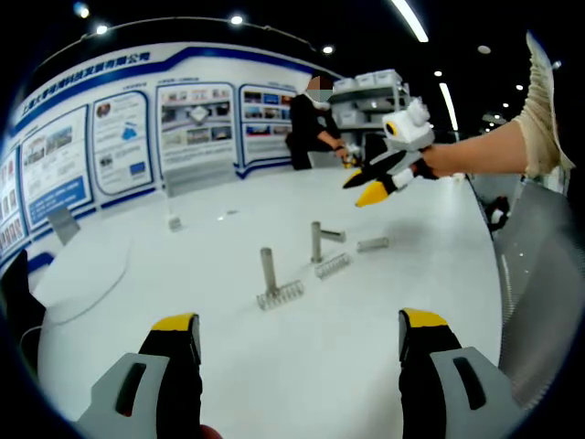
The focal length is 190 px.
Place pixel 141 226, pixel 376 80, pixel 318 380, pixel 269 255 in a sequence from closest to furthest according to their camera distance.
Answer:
pixel 318 380, pixel 269 255, pixel 141 226, pixel 376 80

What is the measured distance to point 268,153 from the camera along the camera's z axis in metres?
2.444

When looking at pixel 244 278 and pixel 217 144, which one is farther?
pixel 217 144

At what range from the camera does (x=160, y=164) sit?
1572 mm

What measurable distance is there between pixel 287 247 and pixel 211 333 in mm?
186

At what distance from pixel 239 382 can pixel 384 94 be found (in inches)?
117.17

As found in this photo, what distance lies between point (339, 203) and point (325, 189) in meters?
0.195

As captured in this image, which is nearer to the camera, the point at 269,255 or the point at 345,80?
the point at 269,255

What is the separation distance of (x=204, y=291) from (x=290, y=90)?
9.682 ft

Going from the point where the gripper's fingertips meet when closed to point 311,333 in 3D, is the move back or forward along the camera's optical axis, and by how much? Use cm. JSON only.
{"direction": "forward", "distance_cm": 4.1}

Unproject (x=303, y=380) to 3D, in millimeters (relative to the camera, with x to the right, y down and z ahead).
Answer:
(6, 118, 111)

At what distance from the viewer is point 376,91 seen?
1.954 meters

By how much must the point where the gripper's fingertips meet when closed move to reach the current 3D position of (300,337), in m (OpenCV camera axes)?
(0.000, 0.043, 0.038)

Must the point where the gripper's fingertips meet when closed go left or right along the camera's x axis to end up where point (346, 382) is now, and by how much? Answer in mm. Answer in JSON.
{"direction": "right", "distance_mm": 34}

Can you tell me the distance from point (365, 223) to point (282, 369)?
1.074ft

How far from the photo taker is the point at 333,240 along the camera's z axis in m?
0.328

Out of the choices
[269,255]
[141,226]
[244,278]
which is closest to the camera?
[269,255]

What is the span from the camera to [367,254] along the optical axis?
27.7 cm

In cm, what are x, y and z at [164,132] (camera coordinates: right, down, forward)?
(-135.8, -94.6, 149.4)

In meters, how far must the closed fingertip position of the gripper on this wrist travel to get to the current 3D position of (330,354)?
0.058

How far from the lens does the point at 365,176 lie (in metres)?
0.325

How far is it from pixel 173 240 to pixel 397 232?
45.9cm

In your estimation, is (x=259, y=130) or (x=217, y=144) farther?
(x=259, y=130)

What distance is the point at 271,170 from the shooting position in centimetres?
254.9

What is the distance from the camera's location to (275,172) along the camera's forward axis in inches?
102.66

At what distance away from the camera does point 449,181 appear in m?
0.948

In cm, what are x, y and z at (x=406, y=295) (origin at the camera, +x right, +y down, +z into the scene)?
(12.5, 8.1, 18.5)
